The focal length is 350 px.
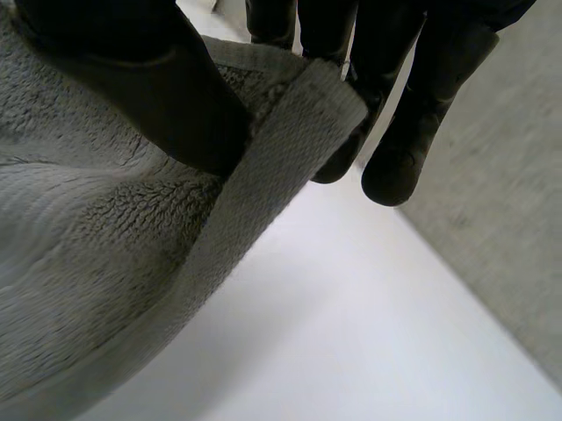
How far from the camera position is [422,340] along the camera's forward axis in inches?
16.66

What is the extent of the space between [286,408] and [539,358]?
19.86 inches

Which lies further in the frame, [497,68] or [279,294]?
[497,68]

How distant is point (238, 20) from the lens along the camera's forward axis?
85.6 centimetres

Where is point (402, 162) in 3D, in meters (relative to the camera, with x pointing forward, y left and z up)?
(0.117, -0.042, 0.015)

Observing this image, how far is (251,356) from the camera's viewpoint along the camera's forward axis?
285 mm

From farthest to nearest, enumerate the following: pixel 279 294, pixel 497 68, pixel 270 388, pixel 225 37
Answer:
1. pixel 225 37
2. pixel 497 68
3. pixel 279 294
4. pixel 270 388

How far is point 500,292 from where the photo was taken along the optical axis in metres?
0.573

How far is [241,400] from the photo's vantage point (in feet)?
0.845

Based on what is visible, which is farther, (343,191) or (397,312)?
(343,191)

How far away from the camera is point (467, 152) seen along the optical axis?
1.896 feet

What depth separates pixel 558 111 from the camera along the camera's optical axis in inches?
19.58

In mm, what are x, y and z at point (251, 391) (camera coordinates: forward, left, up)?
(266, 20, -142)

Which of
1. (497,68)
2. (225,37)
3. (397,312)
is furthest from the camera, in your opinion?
(225,37)

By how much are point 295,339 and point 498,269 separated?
43.2cm

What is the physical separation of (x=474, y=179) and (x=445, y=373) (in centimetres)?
32.5

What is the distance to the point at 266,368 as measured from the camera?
285 mm

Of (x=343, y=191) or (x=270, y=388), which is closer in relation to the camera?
(x=270, y=388)

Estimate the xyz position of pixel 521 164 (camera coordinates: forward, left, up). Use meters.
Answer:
(0.533, -0.378, 0.067)

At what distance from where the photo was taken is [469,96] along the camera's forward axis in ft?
1.856

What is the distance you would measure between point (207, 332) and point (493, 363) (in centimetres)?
43.0

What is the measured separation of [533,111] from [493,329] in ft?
1.130

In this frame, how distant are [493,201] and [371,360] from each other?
372 millimetres
